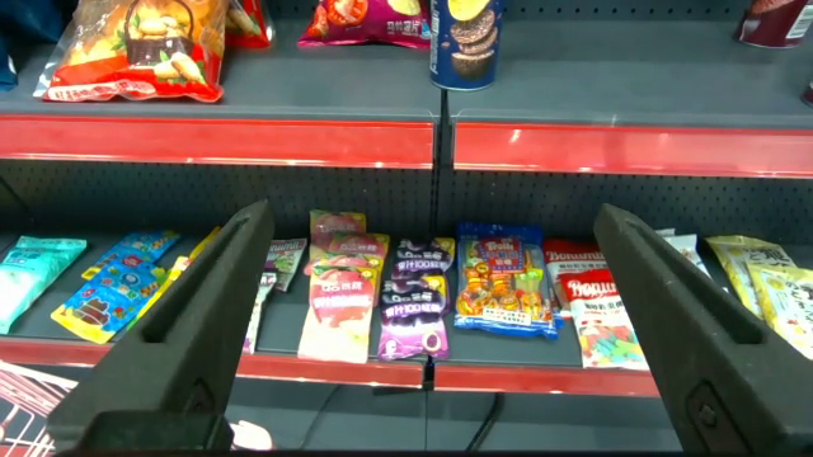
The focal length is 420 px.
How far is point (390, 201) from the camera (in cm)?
80.8
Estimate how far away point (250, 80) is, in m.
0.430
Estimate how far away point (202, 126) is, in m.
0.379
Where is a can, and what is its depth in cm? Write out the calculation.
Pixel: (466, 19)
Edges: (432, 45), (498, 45)
Apparent size = 498 - 432 = 66 px
True size ≈ 6.2 cm
Distance = focal length * true size / apparent size = 420 * 6.2 / 66 = 39.5 cm
